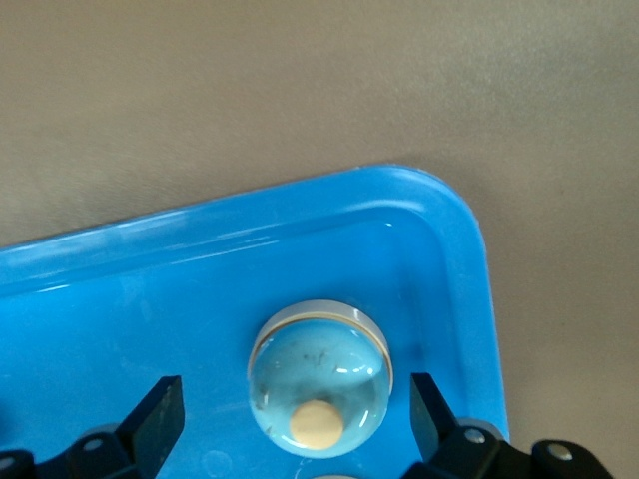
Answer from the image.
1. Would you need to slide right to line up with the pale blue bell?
yes
